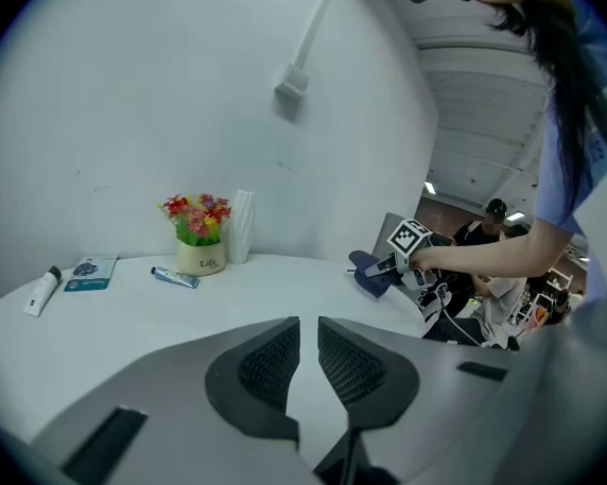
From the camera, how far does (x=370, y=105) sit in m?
0.615

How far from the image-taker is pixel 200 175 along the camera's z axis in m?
0.367

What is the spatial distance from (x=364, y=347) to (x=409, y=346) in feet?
0.078

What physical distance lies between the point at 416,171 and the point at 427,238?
1448mm

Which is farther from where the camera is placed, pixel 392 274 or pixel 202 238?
pixel 392 274

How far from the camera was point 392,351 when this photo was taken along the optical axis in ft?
0.201

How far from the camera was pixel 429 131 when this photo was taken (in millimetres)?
1220

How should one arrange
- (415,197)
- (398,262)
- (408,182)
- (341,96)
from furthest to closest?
1. (415,197)
2. (408,182)
3. (341,96)
4. (398,262)

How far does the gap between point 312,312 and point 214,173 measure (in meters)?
0.442

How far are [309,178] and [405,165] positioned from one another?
1025 millimetres

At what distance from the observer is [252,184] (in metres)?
0.467

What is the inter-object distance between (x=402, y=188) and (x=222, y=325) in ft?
4.933

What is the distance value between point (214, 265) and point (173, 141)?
1.088ft

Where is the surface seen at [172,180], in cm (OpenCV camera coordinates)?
(-33.5, -15.4, 32.9)

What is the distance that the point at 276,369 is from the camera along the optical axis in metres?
0.077

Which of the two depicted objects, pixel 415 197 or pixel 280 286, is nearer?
pixel 280 286

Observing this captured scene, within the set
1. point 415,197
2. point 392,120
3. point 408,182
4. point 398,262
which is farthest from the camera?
point 415,197

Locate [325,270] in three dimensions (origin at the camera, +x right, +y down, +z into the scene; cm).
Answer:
(8.1, 10.3, 58.7)

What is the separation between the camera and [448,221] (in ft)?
12.850

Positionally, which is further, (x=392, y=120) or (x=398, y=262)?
(x=392, y=120)

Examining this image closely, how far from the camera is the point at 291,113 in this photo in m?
0.436

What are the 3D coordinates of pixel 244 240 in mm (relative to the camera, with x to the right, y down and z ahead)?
(-165, -5, 436)

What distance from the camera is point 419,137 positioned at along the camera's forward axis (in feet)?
3.619
